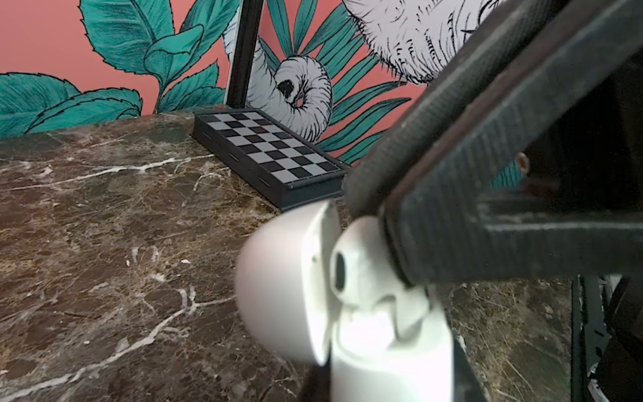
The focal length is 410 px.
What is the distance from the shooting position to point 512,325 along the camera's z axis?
46.7 cm

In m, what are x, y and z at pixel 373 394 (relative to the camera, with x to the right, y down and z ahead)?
(0.008, 0.026, 0.067)

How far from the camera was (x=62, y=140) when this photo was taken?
0.610m

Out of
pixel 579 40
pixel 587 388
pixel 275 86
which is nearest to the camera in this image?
pixel 579 40

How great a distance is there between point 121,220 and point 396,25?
1.683 ft

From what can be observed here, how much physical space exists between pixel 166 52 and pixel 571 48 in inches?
31.71

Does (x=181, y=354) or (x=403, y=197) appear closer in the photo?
(x=403, y=197)

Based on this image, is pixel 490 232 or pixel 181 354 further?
pixel 181 354

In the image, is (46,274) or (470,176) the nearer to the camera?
(470,176)

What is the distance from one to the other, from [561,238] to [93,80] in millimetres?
757

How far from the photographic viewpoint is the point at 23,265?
417 millimetres

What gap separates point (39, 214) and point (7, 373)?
0.606 ft

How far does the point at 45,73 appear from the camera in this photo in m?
0.631

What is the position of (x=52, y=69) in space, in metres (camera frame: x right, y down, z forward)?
(-0.379, -0.182, 0.637)

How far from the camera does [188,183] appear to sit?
58.3 cm

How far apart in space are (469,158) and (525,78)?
0.016 metres

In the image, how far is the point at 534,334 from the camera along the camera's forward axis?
0.460 metres

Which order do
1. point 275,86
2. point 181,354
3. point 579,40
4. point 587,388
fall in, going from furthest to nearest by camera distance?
point 275,86 > point 587,388 > point 181,354 > point 579,40

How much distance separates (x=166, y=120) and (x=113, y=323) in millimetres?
428

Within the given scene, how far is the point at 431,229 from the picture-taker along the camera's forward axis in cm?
7.0

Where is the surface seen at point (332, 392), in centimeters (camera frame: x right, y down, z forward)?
(0.3, 2.8, 7.2)

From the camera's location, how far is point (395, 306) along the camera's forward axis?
74mm

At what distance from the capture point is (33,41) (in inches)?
23.68
